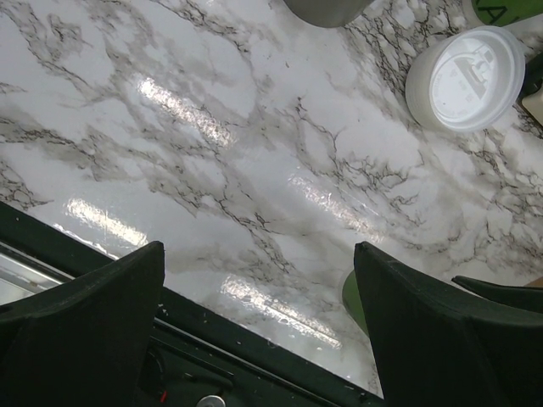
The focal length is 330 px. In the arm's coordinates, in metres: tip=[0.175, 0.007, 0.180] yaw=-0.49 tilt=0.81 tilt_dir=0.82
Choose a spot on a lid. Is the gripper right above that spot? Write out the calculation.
Lid: at (478, 74)
Spot straight below the gripper: (219, 210)
Offset right in the picture ≈ 0.240 m
Offset up in the picture ≈ 0.128 m
Picture right, in the arm's axes = (cos(yaw), sin(yaw)) = (cos(-0.49), sin(-0.49)) = (0.882, -0.471)
Picture up, in the arm's axes = (-sin(yaw), cos(yaw)) = (0.471, 0.882)
Move = offset right × picture right + offset up × picture up = 0.240 × (0.882, -0.471) + 0.128 × (0.471, 0.882) = (0.272, 0.000) m
New position = tip + move = (0.175, 0.007) + (0.272, 0.000) = (0.447, 0.007) m
Distance to move = √(0.272² + 0.000²) = 0.272 m
Lined up (within 0.02 m)? 0.272 ≥ 0.02, so no
